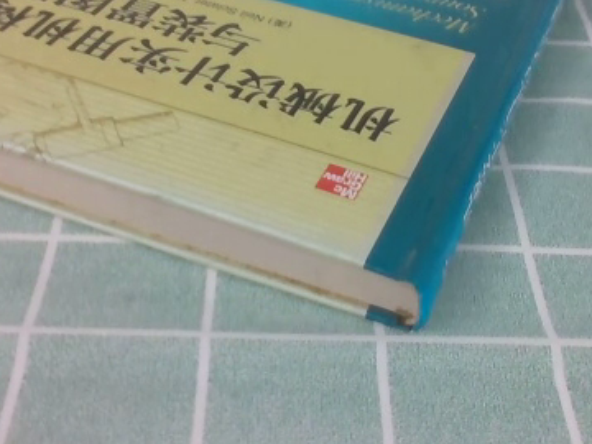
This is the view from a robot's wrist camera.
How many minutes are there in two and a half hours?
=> There are 150 minutes in two and a half hours.
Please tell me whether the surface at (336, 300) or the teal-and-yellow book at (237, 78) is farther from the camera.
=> the teal-and-yellow book at (237, 78)
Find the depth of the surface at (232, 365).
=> about 0.263 meters
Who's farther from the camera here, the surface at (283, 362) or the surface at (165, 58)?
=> the surface at (165, 58)
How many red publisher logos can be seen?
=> Just one.
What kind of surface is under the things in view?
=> It is a pale green surface with a grid of white lines, like a checked cloth.
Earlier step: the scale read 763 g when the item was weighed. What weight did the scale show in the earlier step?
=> The scale showed 763 g.
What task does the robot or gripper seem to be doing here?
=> It seems to be approaching or looking over an item lying flat, perhaps to pick it up.
